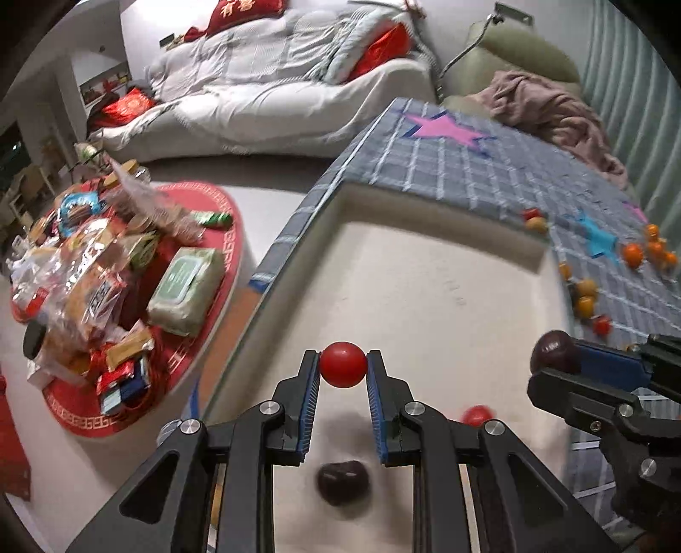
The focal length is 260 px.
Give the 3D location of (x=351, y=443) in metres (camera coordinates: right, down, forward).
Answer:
(0.005, 0.088, 0.133)

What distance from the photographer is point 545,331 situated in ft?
0.535

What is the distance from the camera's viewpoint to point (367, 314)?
182 mm

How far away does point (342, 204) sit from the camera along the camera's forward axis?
0.769 feet

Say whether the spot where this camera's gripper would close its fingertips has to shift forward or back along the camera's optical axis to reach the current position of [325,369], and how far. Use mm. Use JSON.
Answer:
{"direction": "back", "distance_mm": 19}

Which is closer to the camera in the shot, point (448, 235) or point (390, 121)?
point (448, 235)

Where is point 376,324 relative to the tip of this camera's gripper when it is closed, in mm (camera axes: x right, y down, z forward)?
(23, -12, 47)

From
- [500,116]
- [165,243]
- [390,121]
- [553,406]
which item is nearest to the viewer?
[553,406]

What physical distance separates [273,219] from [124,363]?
88.9 cm

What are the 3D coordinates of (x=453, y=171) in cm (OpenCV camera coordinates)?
(14.6, -16.0, 30.3)

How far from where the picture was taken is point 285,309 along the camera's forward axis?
0.178 meters

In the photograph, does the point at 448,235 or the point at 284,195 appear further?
the point at 284,195

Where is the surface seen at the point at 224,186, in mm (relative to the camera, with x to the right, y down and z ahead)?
(-632, -554, 1222)

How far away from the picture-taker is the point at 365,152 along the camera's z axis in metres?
0.318

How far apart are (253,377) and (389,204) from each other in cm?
18.1

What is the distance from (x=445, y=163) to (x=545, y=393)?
12.83 inches

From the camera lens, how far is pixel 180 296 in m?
0.354

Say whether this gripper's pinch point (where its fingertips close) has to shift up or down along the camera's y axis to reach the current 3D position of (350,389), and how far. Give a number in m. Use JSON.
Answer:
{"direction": "down", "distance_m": 0.025}

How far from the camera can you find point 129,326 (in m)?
0.331

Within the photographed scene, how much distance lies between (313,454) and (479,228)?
221 mm

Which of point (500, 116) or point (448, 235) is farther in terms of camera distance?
point (500, 116)

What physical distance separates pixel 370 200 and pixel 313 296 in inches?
4.14

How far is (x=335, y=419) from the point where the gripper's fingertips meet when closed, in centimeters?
4.3

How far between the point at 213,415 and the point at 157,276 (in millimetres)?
399

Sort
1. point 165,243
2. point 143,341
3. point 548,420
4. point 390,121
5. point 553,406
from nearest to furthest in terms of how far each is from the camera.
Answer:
point 553,406 → point 548,420 → point 143,341 → point 390,121 → point 165,243

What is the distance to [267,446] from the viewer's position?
66 mm

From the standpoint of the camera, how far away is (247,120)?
38.11 inches
